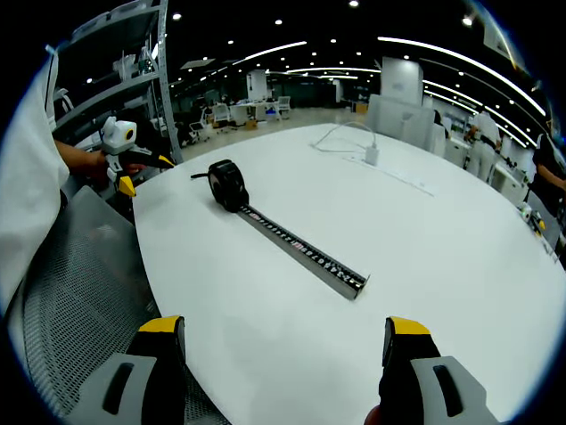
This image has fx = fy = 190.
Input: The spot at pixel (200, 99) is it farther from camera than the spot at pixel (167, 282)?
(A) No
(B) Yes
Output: B
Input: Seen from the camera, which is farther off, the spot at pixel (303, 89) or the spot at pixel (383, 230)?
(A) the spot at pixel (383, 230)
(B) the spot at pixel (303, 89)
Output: B
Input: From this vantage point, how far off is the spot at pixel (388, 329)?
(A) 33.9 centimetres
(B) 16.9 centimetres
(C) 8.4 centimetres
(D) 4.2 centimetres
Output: C
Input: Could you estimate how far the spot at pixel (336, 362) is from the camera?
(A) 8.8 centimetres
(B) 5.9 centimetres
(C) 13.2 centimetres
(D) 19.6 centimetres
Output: C
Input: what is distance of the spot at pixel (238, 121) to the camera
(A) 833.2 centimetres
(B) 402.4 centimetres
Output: B
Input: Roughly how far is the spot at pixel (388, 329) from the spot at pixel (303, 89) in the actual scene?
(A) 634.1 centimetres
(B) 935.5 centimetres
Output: A
